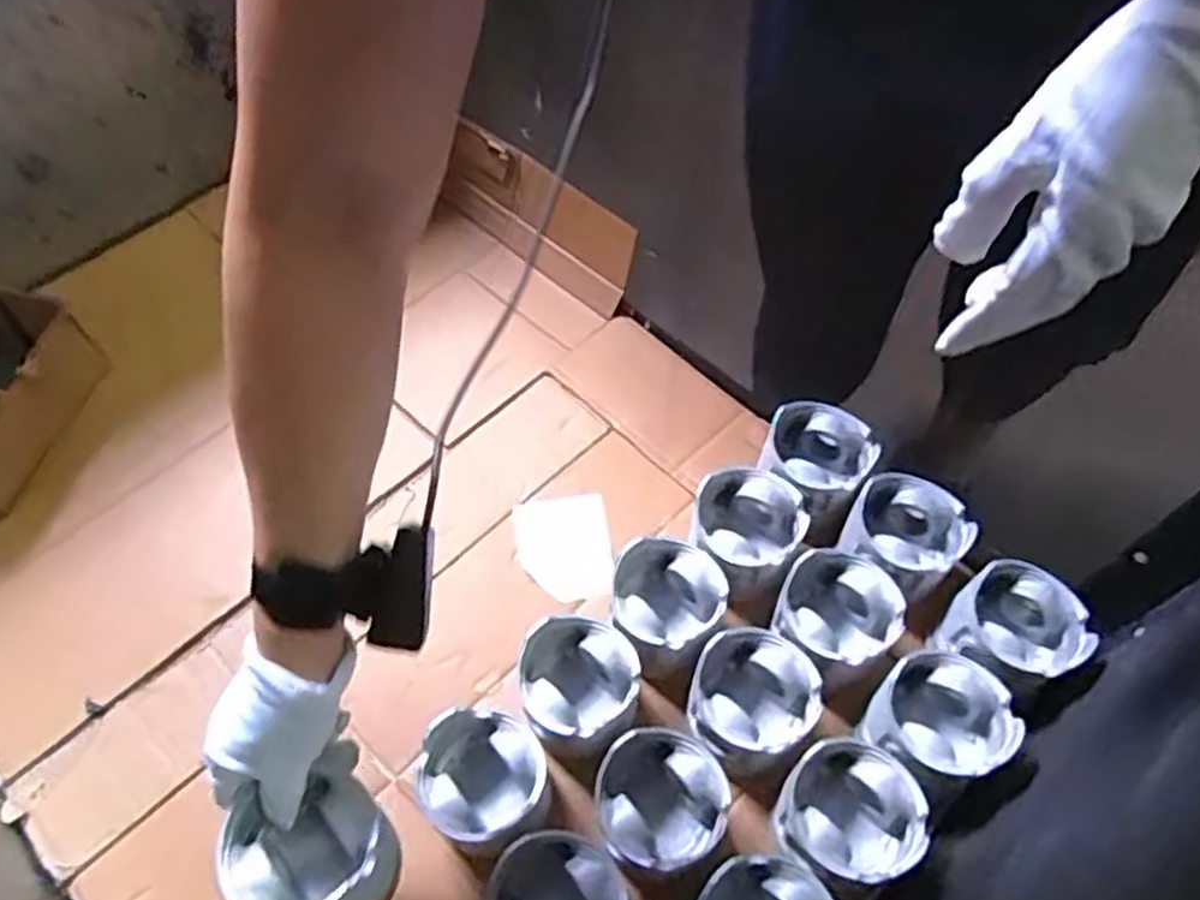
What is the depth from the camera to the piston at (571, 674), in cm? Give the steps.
Opposite edges: (578, 616), (578, 748)
Real span parallel to the image plane ≈ 10.6 cm
Span in the image = 748 - 616 = 132 px
Focal length ≈ 800 px
Depth = focal length × real span / span in the image = 800 × 10.6 / 132 = 64.2 cm
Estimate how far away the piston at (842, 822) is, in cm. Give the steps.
Opposite edges: (793, 767), (920, 861)
Real span parallel to the image plane ≈ 11.4 cm
Span in the image = √((920 - 793)² + (861 - 767)²) = 158 px
Depth = focal length × real span / span in the image = 800 × 11.4 / 158 = 57.7 cm
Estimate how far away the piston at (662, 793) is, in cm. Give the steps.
Opposite edges: (662, 728), (662, 877)
Real span parallel to the image plane ≈ 11.1 cm
Span in the image = 877 - 728 = 149 px
Depth = focal length × real span / span in the image = 800 × 11.1 / 149 = 59.6 cm
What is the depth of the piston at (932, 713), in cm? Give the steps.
Opposite edges: (885, 677), (1013, 755)
Real span parallel to the image plane ≈ 11.4 cm
Span in the image = √((1013 - 885)² + (755 - 677)²) = 150 px
Depth = focal length × real span / span in the image = 800 × 11.4 / 150 = 60.8 cm
